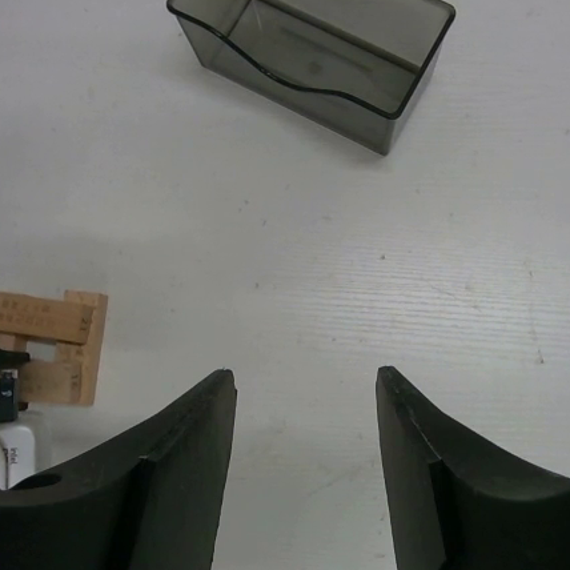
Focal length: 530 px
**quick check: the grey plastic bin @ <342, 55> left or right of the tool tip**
right

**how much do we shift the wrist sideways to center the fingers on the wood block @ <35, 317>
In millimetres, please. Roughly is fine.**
I'd say 177mm left.

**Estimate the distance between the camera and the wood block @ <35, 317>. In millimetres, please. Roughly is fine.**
About 332mm from the camera.

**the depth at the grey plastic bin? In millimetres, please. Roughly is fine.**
It's roughly 370mm from the lens.

